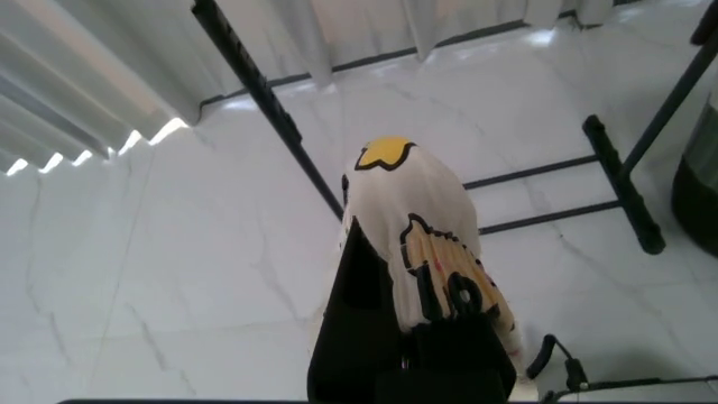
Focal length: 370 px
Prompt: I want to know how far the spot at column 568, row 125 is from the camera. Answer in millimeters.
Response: approx. 1070 millimeters

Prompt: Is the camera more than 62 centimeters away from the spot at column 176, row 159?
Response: yes

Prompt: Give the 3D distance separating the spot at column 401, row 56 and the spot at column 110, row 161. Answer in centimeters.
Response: approx. 124.3 centimeters

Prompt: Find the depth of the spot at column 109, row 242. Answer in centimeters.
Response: approx. 129.0 centimeters

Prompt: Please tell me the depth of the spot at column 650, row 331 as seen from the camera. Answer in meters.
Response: approx. 0.796 meters

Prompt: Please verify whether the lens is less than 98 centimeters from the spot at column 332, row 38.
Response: no

